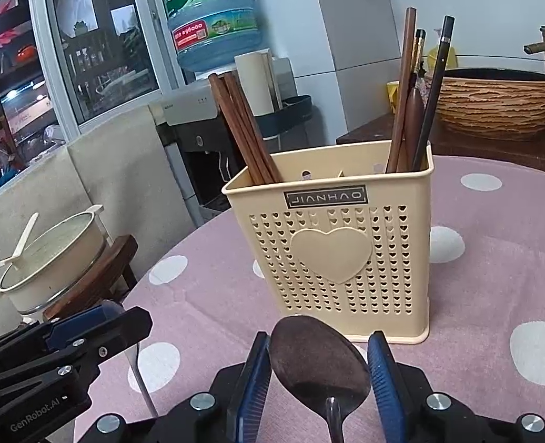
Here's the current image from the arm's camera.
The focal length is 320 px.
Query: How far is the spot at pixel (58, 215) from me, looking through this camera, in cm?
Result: 83.1
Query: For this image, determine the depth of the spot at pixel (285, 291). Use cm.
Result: 26.2
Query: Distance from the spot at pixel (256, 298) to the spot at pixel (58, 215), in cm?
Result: 80.4
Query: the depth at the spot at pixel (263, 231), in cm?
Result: 23.1
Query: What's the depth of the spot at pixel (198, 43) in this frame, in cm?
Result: 78.0
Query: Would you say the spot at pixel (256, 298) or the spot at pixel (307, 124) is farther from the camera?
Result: spot at pixel (307, 124)
